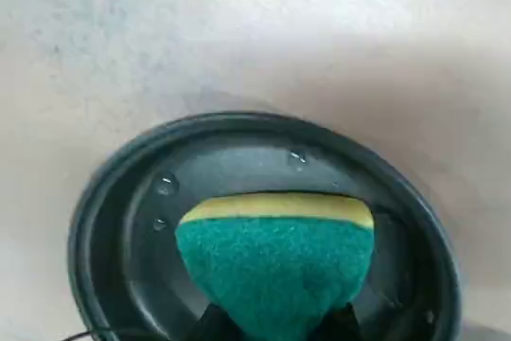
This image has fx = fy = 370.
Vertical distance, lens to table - 14.6 cm
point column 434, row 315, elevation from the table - 1.6 cm
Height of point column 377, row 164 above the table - 2.2 cm
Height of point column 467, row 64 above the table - 0.0 cm
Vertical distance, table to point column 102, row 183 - 2.5 cm
